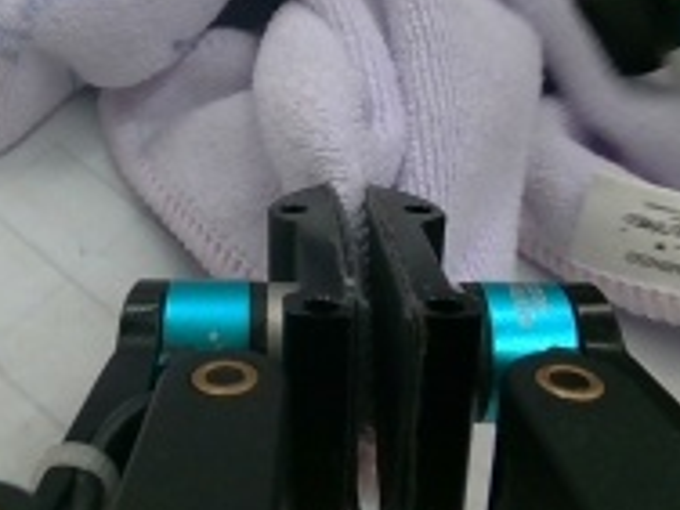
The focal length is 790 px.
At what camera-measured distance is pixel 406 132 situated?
0.431 feet

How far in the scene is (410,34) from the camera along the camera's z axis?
145 millimetres

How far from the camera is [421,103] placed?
13.5 cm

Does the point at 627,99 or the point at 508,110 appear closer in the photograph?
the point at 508,110

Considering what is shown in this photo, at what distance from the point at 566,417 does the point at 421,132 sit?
0.072 m

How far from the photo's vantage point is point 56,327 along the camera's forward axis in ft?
0.425

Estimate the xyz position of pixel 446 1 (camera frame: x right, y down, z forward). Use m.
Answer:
(0.021, -0.050, 0.155)

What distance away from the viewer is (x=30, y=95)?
0.144m

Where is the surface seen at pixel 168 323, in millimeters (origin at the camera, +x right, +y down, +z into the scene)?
(-18, 7, 83)

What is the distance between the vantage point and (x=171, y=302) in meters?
0.085

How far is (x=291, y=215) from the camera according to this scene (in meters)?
0.095

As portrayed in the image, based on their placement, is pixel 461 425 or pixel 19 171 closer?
pixel 461 425

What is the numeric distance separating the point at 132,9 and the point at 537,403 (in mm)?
103

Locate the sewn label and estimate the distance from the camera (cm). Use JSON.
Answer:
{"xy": [656, 236], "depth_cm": 14.9}

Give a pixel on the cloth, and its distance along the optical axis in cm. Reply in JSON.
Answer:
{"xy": [356, 171], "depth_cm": 11.0}

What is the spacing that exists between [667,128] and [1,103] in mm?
134

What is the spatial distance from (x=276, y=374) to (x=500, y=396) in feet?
0.067

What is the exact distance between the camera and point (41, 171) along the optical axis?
0.146 metres
